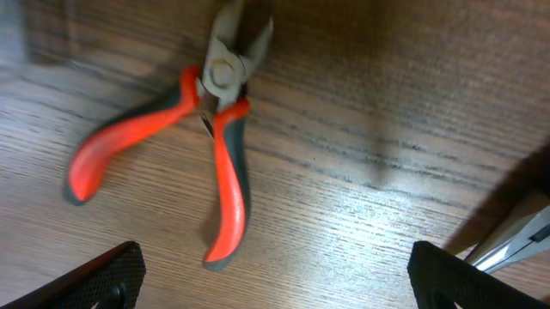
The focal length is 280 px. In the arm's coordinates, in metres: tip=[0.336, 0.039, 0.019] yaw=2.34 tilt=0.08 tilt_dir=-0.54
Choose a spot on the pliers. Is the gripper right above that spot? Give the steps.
Pliers: at (229, 67)
Going straight down, the gripper lands at: (277, 203)
Offset right in the image ≈ -0.016 m
Offset up in the image ≈ 0.058 m
Image right, in the arm's axes = (cos(yaw), sin(yaw)) = (cos(2.34), sin(2.34)) = (-0.696, 0.718)
Image up, in the arm's axes = (-sin(yaw), cos(yaw)) = (-0.718, -0.696)
Move = offset right × image right + offset up × image up = -0.016 × (-0.696, 0.718) + 0.058 × (-0.718, -0.696) = (-0.031, -0.052) m
New position = tip + move = (0.336, 0.039) + (-0.031, -0.052) = (0.305, -0.013) m
Distance to move = √((-0.031)² + (-0.052)²) = 0.061 m
Lined up (within 0.02 m)? 0.061 ≥ 0.02, so no
